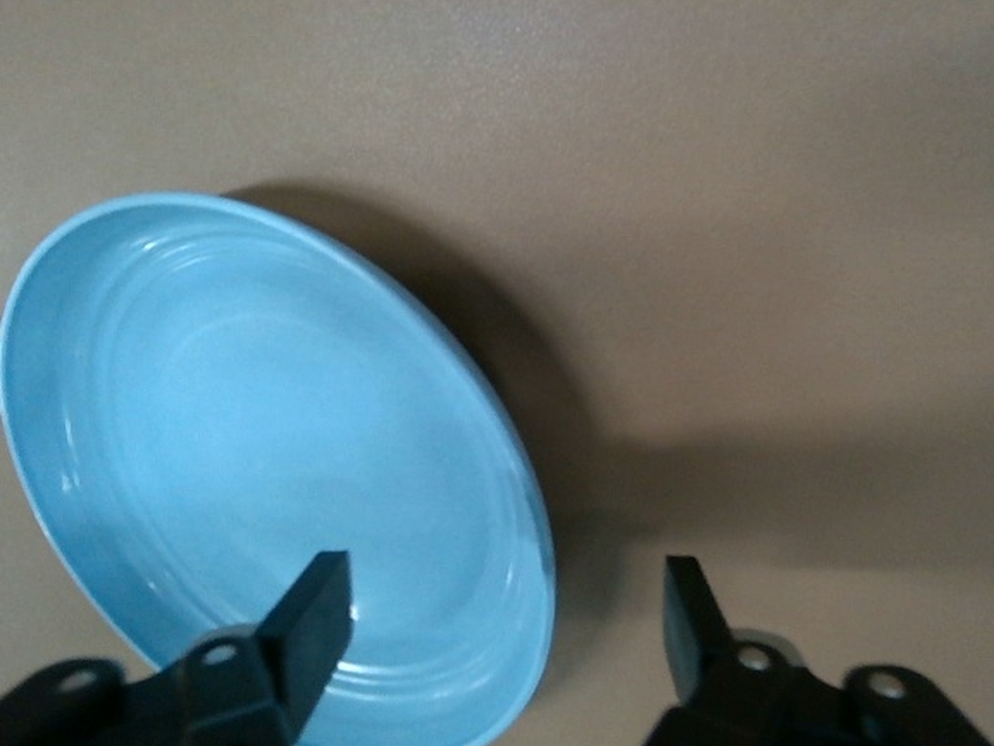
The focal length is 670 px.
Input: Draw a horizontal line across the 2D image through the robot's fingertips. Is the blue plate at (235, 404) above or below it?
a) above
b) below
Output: a) above
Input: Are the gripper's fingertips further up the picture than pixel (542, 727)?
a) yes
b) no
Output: a) yes
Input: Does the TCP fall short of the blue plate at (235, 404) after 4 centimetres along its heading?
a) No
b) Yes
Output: b) Yes
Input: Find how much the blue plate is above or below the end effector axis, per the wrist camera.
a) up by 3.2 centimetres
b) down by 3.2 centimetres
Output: a) up by 3.2 centimetres
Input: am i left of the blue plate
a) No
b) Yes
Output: a) No
